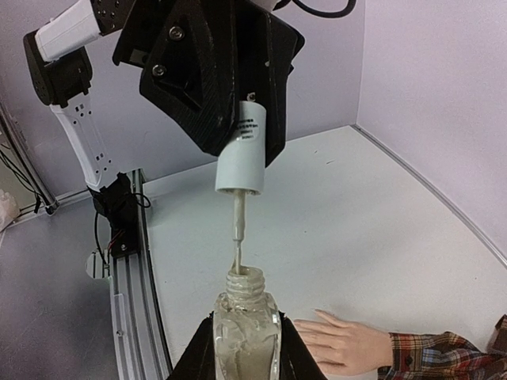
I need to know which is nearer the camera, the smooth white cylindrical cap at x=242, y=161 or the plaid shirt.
smooth white cylindrical cap

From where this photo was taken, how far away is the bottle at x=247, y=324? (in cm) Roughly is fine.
8

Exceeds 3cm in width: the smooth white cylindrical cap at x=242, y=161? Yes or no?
No.

